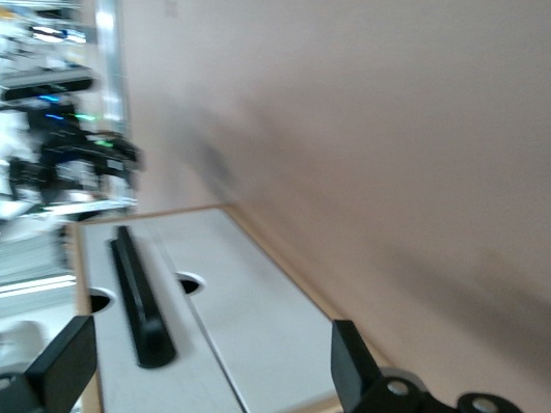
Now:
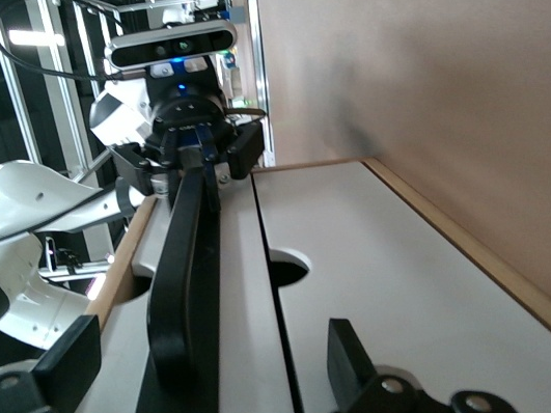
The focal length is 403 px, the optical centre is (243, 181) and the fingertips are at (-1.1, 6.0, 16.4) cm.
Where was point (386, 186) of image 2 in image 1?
[242, 231]
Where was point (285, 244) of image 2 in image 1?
[185, 269]
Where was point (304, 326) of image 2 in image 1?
[209, 313]
